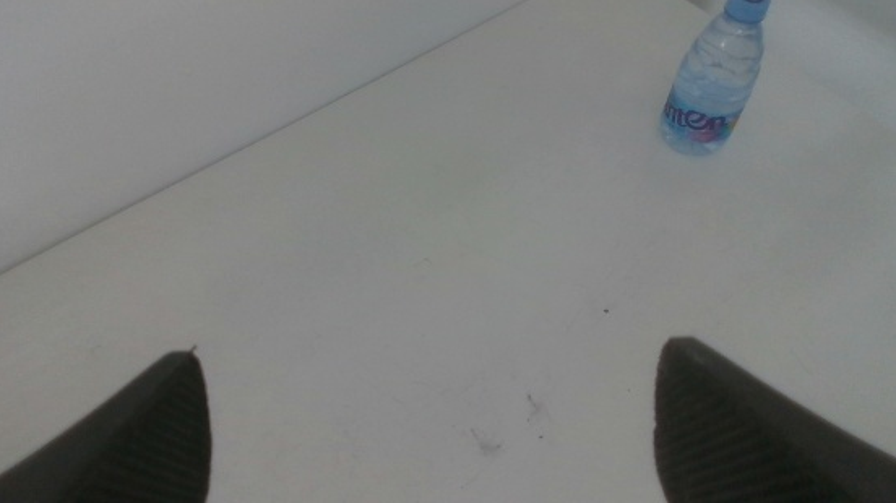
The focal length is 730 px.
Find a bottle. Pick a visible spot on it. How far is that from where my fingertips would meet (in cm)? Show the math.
Where the fingertips would meet: at (429, 402), depth ≈ 11.9 cm
Bottle: at (718, 73), depth ≈ 59.7 cm
Forward = object depth - fingertip depth = 59.7 - 11.9 = 47.8 cm
Right of the fingertips ≈ 24.9 cm
Down from the fingertips ≈ -14.2 cm
Distance = sqrt(forward^2 + right^2 + down^2) = sqrt(47.8^2 + 24.9^2 + (-14.2)^2) = 55.7 cm
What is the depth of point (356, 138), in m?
0.736
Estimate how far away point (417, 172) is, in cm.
70.6
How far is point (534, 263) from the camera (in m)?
0.637
